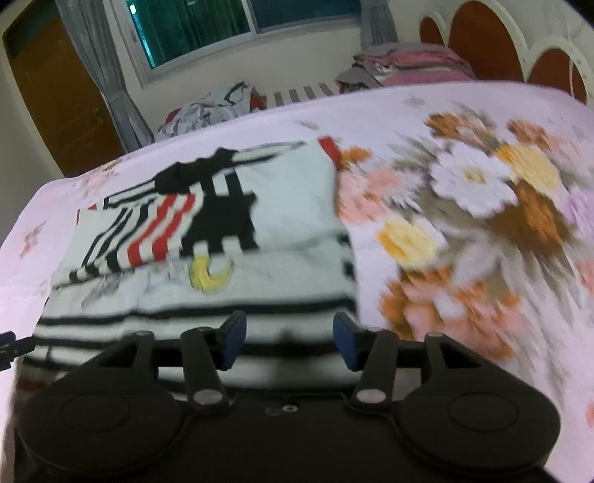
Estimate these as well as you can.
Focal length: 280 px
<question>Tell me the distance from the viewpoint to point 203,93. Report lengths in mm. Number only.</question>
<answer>1642</answer>
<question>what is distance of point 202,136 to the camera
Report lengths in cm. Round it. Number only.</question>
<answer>54</answer>
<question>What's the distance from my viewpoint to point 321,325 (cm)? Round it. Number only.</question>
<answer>20</answer>
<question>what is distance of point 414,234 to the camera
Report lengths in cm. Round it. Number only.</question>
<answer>25</answer>
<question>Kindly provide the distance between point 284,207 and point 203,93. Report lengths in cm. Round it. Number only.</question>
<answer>183</answer>
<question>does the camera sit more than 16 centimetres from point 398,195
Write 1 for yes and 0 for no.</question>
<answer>1</answer>
